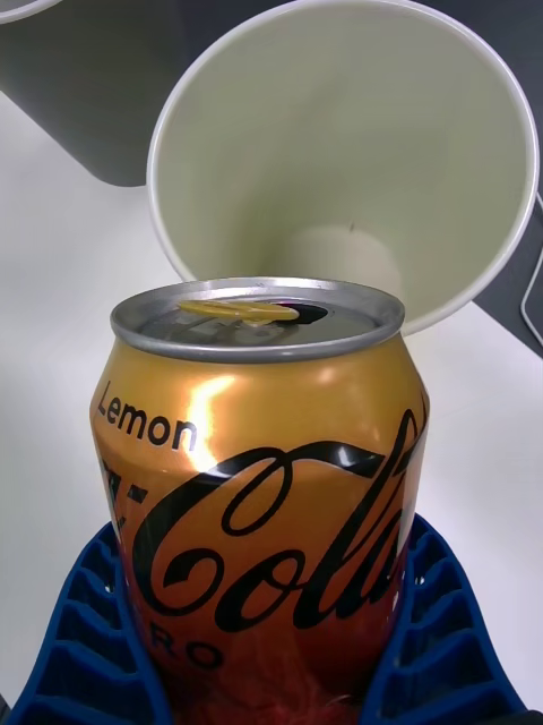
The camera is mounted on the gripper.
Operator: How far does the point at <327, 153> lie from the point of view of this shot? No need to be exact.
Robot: 358 millimeters
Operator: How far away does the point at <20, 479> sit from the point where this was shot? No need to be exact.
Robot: 464 millimeters
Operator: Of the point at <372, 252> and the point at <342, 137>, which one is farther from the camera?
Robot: the point at <372, 252>
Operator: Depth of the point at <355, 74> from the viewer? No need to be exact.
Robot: 286 millimeters
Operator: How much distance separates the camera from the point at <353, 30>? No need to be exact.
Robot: 261 millimeters
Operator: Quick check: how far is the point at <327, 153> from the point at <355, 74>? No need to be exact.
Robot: 75 millimeters
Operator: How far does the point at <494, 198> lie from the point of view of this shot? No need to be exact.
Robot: 248 millimeters
